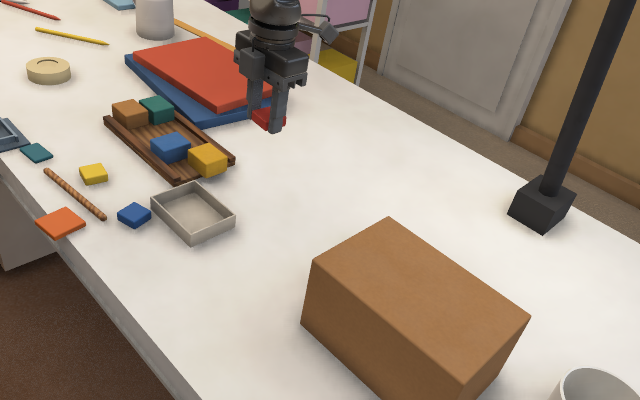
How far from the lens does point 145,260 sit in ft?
2.743

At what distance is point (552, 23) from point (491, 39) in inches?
12.40

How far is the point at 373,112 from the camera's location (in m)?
1.346

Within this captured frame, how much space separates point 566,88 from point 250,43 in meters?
2.339

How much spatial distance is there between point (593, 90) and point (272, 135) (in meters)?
0.628

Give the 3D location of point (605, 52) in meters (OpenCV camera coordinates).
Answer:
(0.465, -0.240, 0.885)

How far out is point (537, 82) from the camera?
276.5 cm

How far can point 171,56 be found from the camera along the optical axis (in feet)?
4.326

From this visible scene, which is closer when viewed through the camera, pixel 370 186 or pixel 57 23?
pixel 370 186

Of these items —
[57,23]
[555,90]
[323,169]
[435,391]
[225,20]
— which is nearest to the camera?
[435,391]

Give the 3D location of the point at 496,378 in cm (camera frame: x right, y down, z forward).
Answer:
(24.6, 24.9, 75.8)

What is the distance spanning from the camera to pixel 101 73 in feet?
4.251

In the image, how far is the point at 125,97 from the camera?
122.2cm

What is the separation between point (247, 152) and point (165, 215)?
10.81 inches

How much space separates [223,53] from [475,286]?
0.939 meters

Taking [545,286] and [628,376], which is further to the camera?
[545,286]

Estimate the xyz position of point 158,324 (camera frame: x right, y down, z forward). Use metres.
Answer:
(-0.221, 0.171, 0.745)

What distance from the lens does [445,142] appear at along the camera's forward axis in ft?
4.197

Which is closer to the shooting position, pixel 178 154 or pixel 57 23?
pixel 178 154

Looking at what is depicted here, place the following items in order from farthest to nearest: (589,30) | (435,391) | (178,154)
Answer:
(589,30)
(178,154)
(435,391)

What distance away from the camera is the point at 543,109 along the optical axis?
2.791 metres

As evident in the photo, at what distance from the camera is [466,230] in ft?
3.344

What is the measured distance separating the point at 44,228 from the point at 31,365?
80.9 centimetres
